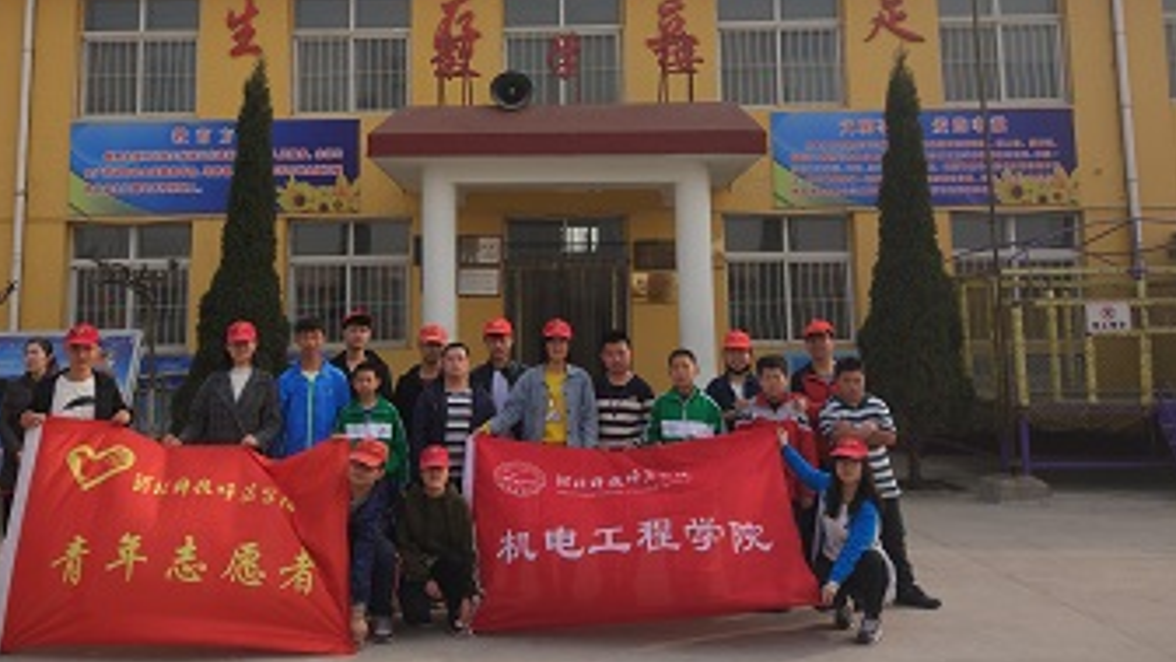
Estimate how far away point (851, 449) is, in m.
6.109
